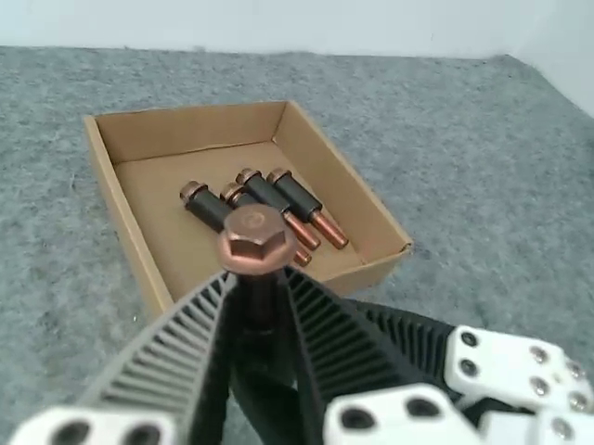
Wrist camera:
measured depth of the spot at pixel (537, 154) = 18.8 inches
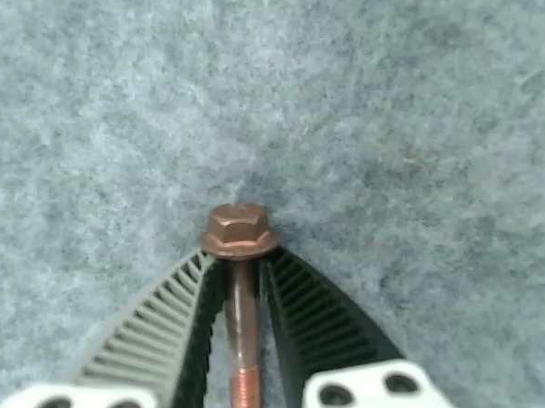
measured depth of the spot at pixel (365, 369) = 3.0 inches
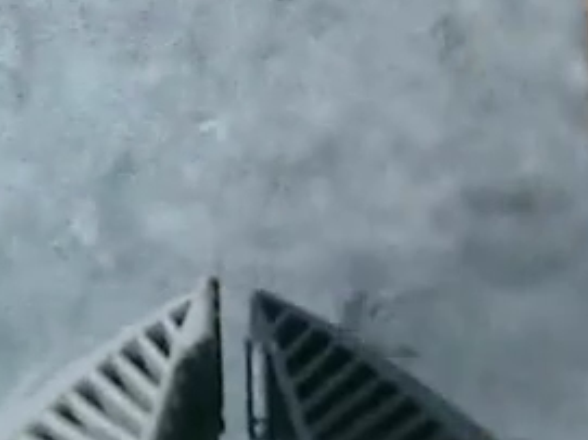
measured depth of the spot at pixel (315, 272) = 7.8 inches
